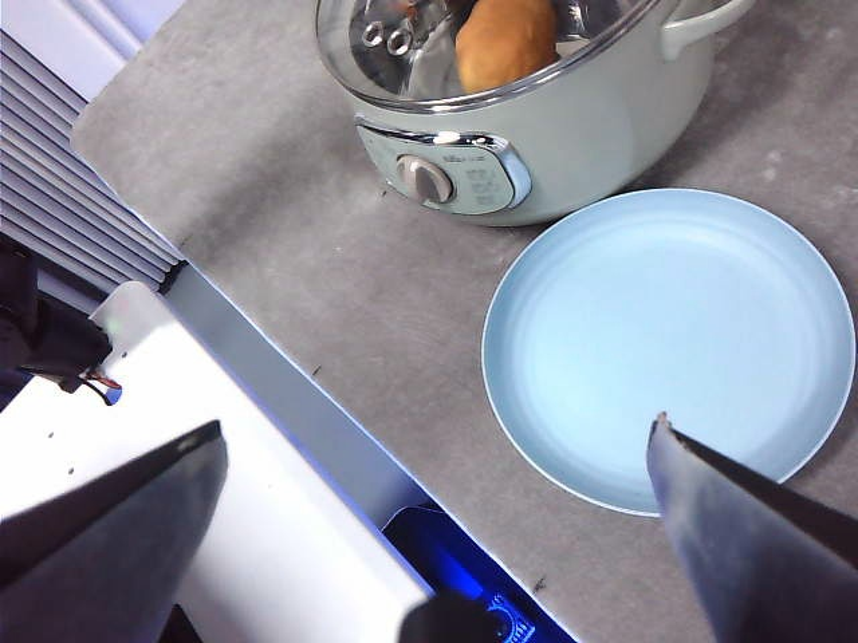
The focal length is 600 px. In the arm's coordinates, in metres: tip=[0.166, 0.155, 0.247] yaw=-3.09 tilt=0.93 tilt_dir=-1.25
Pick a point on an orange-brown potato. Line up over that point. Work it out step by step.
Orange-brown potato: pixel (508, 40)
Spot straight below the gripper: (578, 573)
Error right in the picture ≈ 0.000 m
Error up in the picture ≈ 0.298 m
Picture right, in the arm's axes = (cos(yaw), sin(yaw)) = (cos(-3.09), sin(-3.09)) = (-0.999, -0.052)
Picture up, in the arm's axes = (-sin(yaw), cos(yaw)) = (0.052, -0.999)
Move = error right · picture right + error up · picture up = 0.000 · (-0.999, -0.052) + 0.298 · (0.052, -0.999) = (0.015, -0.298) m
Target = tip + move = (0.166, 0.155) + (0.015, -0.298) = (0.181, -0.143) m
Distance to move = √(0.015² + (-0.298)²) = 0.298 m
Lined up already (within 0.02 m)? 0.298 ≥ 0.02, so no
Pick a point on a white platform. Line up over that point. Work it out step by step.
White platform: pixel (275, 523)
Spot straight below the gripper: (578, 573)
Error right in the picture ≈ -0.204 m
Error up in the picture ≈ 0.039 m
Picture right, in the arm's axes = (cos(yaw), sin(yaw)) = (cos(-3.09), sin(-3.09)) = (-0.999, -0.052)
Picture up, in the arm's axes = (-sin(yaw), cos(yaw)) = (0.052, -0.999)
Move = error right · picture right + error up · picture up = -0.204 · (-0.999, -0.052) + 0.039 · (0.052, -0.999) = (0.206, -0.028) m
Target = tip + move = (0.166, 0.155) + (0.206, -0.028) = (0.372, 0.127) m
Distance to move = √(0.206² + (-0.028)²) = 0.208 m
Lined up already (within 0.02 m)? 0.208 ≥ 0.02, so no
